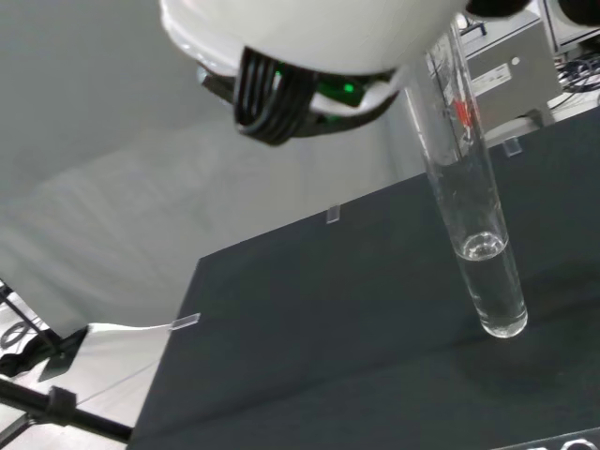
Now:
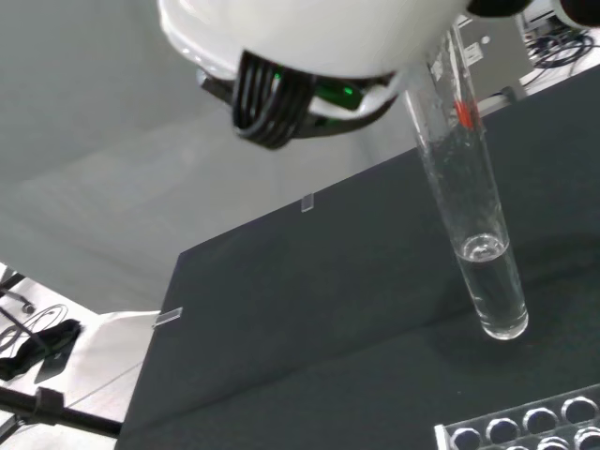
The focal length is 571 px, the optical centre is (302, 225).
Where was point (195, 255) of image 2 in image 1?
[215, 261]
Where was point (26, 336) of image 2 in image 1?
[34, 333]
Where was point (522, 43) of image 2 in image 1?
[552, 65]
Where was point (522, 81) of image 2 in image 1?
[550, 104]
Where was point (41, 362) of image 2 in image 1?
[46, 360]
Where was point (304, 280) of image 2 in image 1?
[327, 293]
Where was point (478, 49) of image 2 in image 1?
[507, 69]
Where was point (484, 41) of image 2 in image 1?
[514, 62]
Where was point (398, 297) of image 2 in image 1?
[428, 317]
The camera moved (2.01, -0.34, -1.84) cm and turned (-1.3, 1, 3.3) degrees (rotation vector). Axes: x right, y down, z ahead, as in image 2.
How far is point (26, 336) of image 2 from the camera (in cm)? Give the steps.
In image 1: (34, 333)
Lens distortion: small
Without the rotation = (34, 333) rotated by (1.3, -1, -3.3) degrees = (29, 336)
Parallax in x = 29 - 26 = 3 px, too small to triangulate
Depth by eye ≈ 262.0 cm
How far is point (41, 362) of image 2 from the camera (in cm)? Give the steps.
In image 1: (46, 360)
Lens distortion: small
Without the rotation = (46, 360) rotated by (1.3, -1, -3.3) degrees = (43, 362)
Parallax in x = 43 - 41 = 2 px, too small to triangulate
Depth by eye ≈ 241.0 cm
